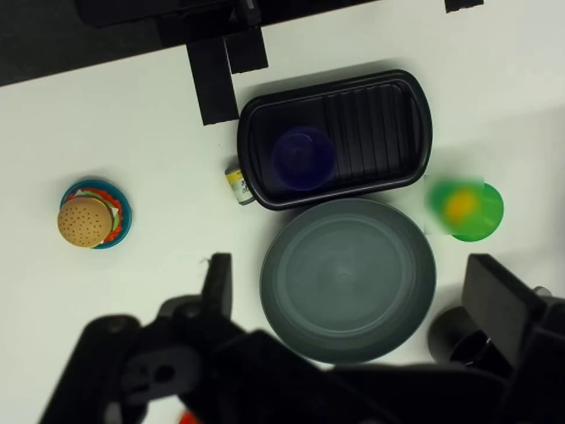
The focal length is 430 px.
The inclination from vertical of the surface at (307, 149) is 82 deg.
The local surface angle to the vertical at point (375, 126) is 88 deg.
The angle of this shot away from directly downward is 14 deg.
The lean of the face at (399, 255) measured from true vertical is 88 deg.
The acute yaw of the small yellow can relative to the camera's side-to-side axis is 66 deg.
